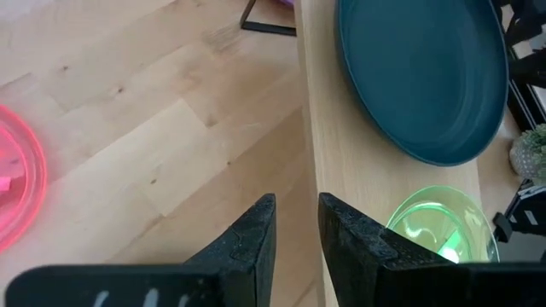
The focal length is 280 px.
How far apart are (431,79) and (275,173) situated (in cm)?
19.8

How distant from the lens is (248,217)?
3.11 inches

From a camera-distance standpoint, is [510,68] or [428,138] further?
[510,68]

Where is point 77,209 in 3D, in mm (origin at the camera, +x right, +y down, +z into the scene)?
(-193, 52, 267)

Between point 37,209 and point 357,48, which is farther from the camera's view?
point 37,209

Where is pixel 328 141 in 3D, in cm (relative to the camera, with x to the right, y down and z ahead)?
(4.1, -1.1, 21.4)

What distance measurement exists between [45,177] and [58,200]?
0.081 feet

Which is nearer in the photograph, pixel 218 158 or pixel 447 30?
pixel 447 30

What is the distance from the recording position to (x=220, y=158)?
32.7cm

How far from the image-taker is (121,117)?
28.9 centimetres

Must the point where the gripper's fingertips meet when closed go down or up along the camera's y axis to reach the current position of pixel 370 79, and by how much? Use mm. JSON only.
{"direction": "up", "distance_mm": 78}

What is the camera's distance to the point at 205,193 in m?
0.32

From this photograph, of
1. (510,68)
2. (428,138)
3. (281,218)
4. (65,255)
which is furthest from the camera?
(510,68)

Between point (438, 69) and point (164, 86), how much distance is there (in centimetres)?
27.9

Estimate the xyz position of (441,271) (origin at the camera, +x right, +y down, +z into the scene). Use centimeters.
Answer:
(2.4, 1.7, 3.9)

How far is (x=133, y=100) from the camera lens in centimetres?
29.4

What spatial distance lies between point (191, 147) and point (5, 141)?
16.4 centimetres

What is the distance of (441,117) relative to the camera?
24.6cm

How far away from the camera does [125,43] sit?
29.5cm

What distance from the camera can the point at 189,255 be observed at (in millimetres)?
305

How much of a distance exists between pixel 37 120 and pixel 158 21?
159 millimetres

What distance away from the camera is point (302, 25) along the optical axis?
215 millimetres

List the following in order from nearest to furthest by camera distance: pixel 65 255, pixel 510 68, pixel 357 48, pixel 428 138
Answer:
pixel 357 48
pixel 428 138
pixel 65 255
pixel 510 68

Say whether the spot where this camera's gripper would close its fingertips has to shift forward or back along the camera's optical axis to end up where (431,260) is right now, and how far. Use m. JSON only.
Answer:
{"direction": "back", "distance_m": 0.053}

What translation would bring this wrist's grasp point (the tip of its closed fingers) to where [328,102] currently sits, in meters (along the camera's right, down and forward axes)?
(0.032, -0.061, 0.108)

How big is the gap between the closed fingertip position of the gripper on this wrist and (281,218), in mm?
250

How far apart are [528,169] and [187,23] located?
65.2 centimetres
